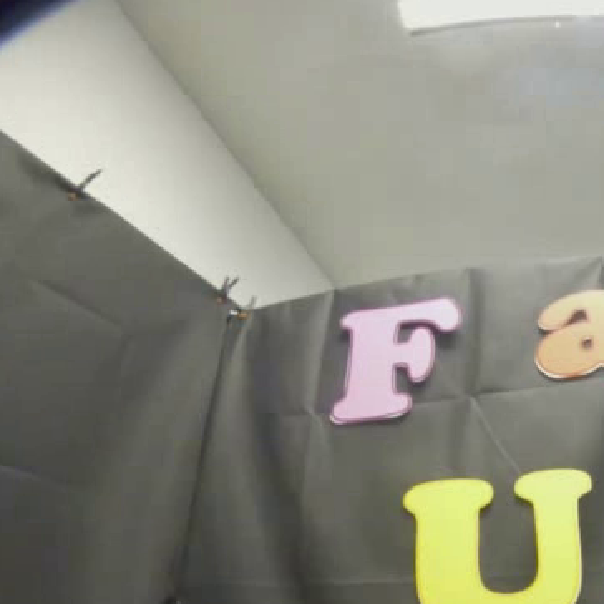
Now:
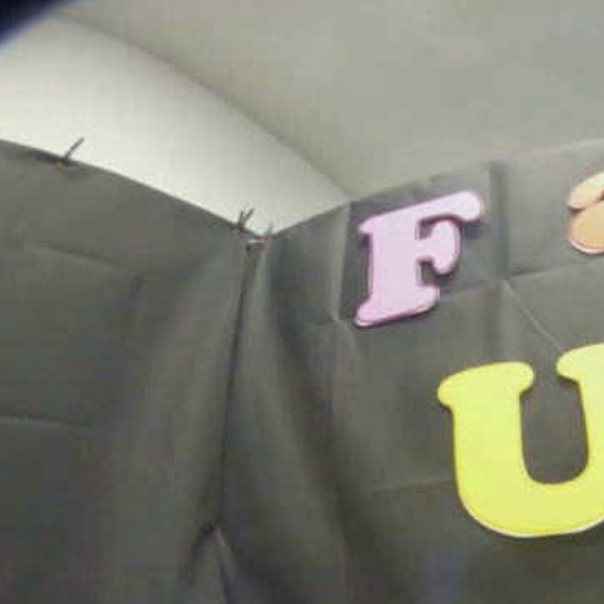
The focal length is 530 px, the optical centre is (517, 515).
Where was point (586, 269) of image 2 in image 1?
[548, 393]
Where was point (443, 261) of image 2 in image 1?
[418, 369]
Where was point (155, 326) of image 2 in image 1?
[139, 389]
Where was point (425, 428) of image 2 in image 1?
[389, 531]
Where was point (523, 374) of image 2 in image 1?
[483, 491]
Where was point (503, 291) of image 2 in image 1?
[470, 408]
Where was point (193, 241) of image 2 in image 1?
[179, 303]
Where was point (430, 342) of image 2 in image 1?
[399, 449]
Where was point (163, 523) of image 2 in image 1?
[133, 589]
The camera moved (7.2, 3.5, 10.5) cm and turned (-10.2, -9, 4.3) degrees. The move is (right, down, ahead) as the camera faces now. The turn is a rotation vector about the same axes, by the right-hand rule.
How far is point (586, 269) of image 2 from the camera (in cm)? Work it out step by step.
In image 1: (548, 393)
Lens distortion: too large to triangulate
Depth by eye ~ 90.4 cm
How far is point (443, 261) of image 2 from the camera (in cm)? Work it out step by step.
In image 1: (418, 369)
Lens distortion: too large to triangulate
Depth by eye ~ 99.4 cm
